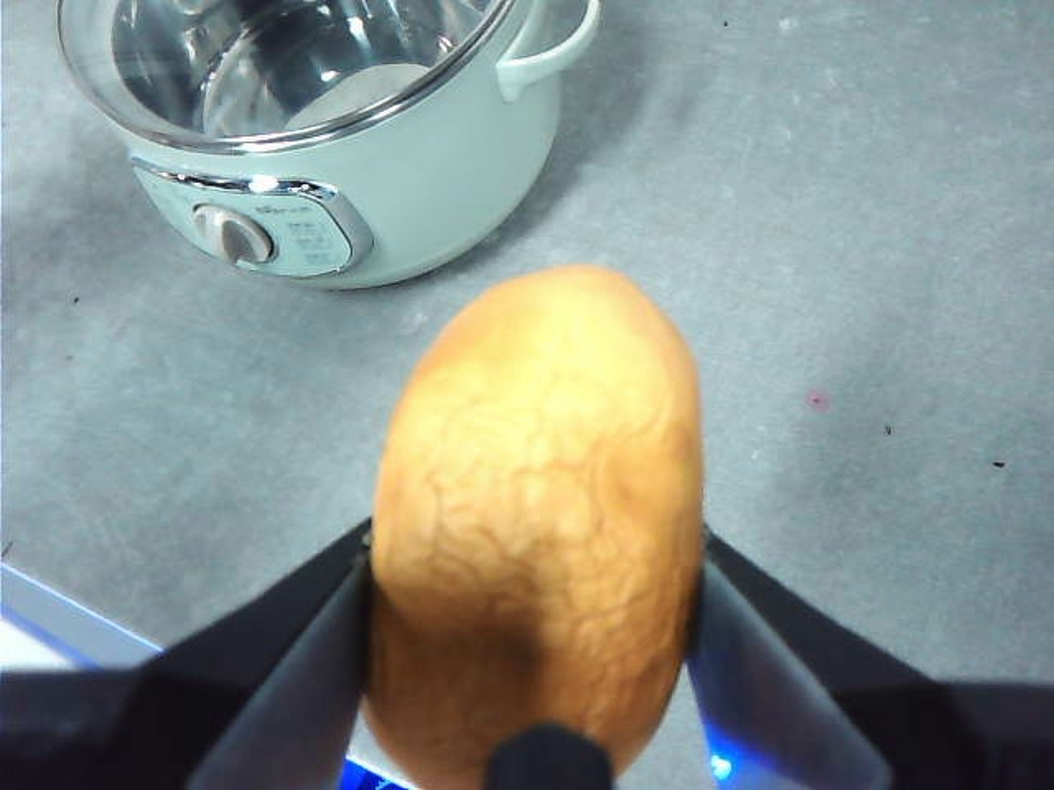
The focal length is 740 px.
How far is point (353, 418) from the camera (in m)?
0.420
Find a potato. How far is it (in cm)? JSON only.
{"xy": [536, 529], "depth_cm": 9.2}
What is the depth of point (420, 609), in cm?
9.6
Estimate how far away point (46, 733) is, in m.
0.052
